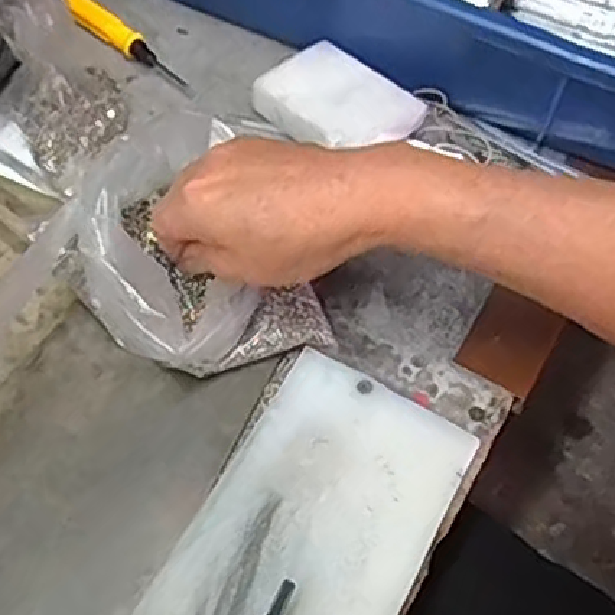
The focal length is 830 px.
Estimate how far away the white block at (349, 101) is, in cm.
48.1
